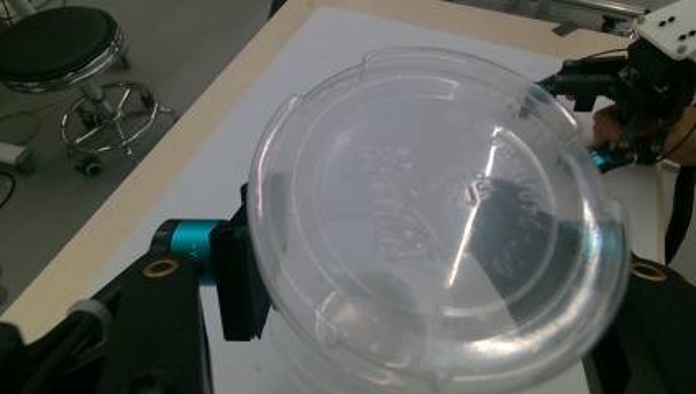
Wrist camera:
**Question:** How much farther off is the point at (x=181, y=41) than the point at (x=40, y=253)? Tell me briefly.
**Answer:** Measured from the camera, the point at (x=181, y=41) sits behind the point at (x=40, y=253) by 51.2 cm.

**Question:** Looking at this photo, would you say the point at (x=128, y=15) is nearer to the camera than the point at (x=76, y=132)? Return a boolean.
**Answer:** False

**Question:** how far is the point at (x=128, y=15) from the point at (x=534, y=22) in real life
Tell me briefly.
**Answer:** The real-world distance between the point at (x=534, y=22) and the point at (x=128, y=15) is approximately 186.0 cm.

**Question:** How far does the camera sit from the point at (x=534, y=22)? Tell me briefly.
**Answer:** In this image, the depth of the point at (x=534, y=22) is roughly 57.1 cm.

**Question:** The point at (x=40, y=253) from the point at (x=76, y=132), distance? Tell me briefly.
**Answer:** Measured point to point, the point at (x=40, y=253) and the point at (x=76, y=132) are 46.3 cm apart.

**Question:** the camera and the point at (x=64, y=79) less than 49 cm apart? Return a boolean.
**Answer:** False

